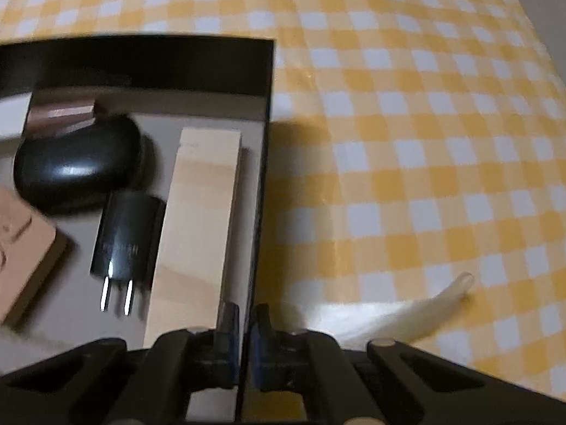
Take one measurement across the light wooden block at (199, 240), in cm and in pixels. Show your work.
Actual span ≈ 3.2 cm
Edge pixels: (161, 235), (227, 244)
Span in pixels = √((227 - 161)² + (244 - 235)²) = 67 px
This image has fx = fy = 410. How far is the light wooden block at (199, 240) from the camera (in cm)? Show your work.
Distance from the camera = focal length · actual span / span in pixels = 410 · 3.2 / 67 = 19.6 cm
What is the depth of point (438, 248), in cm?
20.8
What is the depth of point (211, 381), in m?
0.10
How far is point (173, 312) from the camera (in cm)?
17.8
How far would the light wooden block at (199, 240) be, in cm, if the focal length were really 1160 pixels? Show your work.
Distance from the camera = focal length · actual span / span in pixels = 1160 · 3.2 / 67 = 55.4 cm
